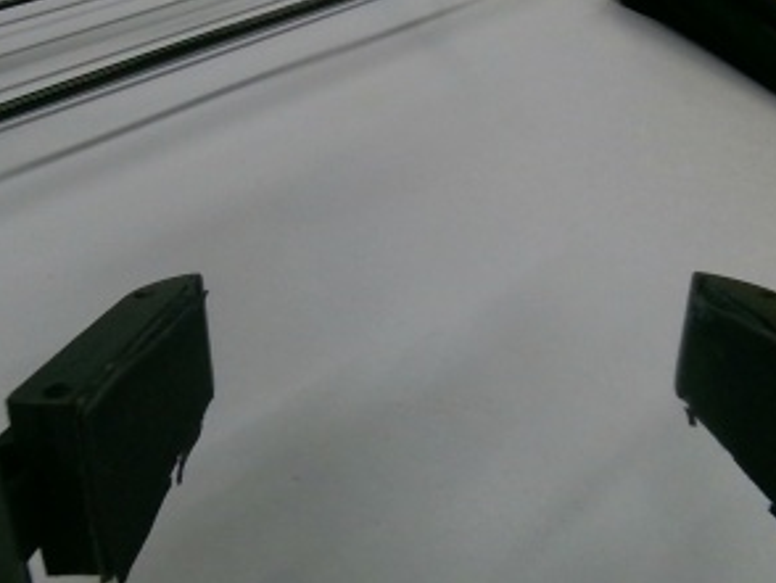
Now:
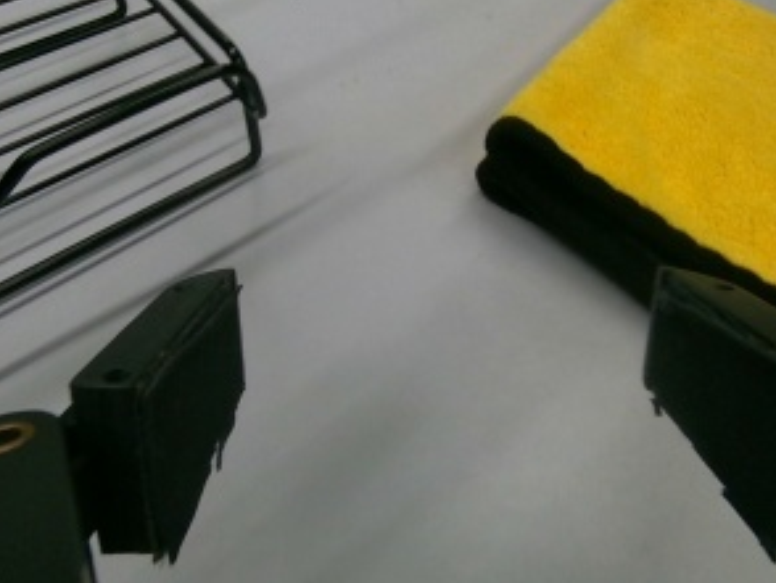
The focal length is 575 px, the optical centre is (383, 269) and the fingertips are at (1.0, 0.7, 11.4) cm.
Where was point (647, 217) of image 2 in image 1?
out of view
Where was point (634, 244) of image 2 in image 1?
[752, 19]
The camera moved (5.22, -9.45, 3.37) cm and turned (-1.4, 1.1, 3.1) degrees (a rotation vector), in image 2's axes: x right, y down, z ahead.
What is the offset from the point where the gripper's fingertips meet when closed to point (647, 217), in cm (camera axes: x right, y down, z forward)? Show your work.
Same point in image 1: out of view, so can't triangulate
Estimated depth ≈ 17.2 cm
Right of the camera = (x - centre x) × depth / focal length = (647 - 383) × 17.2 / 575 = 7.9 cm
Down from the camera = (y - centre y) × depth / focal length = (217 - 269) × 17.2 / 575 = -1.6 cm
From the fingertips = (right, down, depth) - fingertips = (7.9, -1.6, 17.2) - (1.0, 0.7, 11.4) = (6.9, -2.3, 5.8) cm
Would the fingertips close on that exact spot? no
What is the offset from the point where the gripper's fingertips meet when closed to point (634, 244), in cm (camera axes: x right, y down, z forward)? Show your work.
Same point in image 1: (752, 19)
Lens distortion: small
With the camera's turn undone = (752, 19) rotated by (1.4, -1.1, -3.1) degrees = (726, -14)
Shift in y = -14 - 244 = -258 px
Pixels from centre = -14 - 269 = -283 px
Depth = (focal length × move down - pixels from centre × move ahead) / shift = (575 × (-9.45) - (-283) × 3.37) / (-258) = (-5433.75 - (-953.71)) / (-258) = -4480.04 / (-258) = 17.4 cm
Right of the camera = (x - centre x) × depth / focal length = (634 - 383) × 17.4 / 575 = 7.6 cm
Down from the camera = (y - centre y) × depth / focal length = (244 - 269) × 17.4 / 575 = -0.8 cm
From the fingertips = (right, down, depth) - fingertips = (7.6, -0.8, 17.4) - (1.0, 0.7, 11.4) = (6.6, -1.5, 6.0) cm
Would the fingertips close on that exact spot? no
